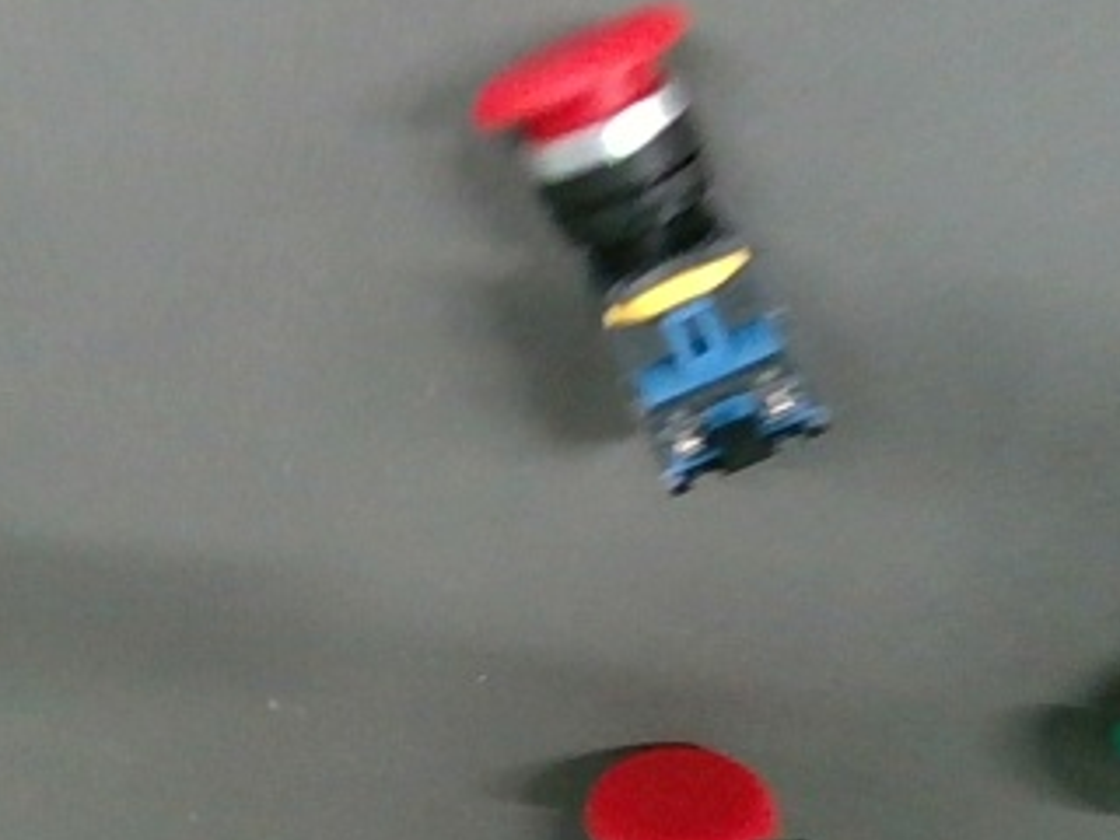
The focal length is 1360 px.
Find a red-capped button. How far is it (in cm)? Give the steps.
Position in the image: (593, 75)
Edge pixels: (476, 121), (678, 41)
Size in the image = sqrt((678 - 476)**2 + (121 - 41)**2) = 217 px
Real size ~ 3.5 cm
Depth = focal length * real size / size in the image = 1360 * 3.5 / 217 = 21.9 cm
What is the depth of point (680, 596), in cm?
28.1
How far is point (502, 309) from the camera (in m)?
0.261
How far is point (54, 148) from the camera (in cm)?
25.3
